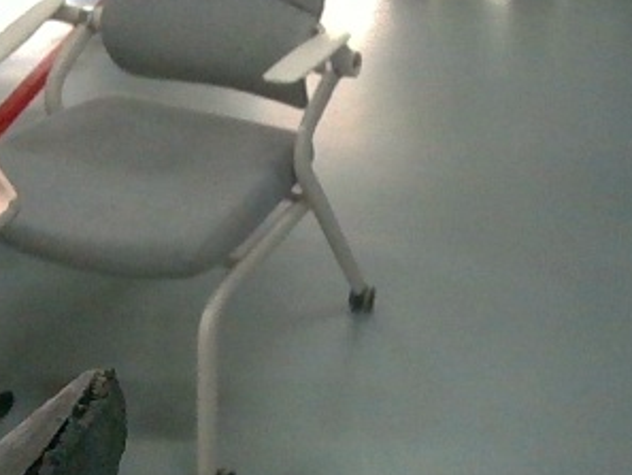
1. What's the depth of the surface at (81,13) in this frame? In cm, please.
149.1
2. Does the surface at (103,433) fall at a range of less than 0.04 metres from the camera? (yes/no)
no
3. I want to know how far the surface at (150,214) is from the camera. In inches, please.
46.2
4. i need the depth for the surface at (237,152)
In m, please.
1.324
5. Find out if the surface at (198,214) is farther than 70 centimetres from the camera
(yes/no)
yes
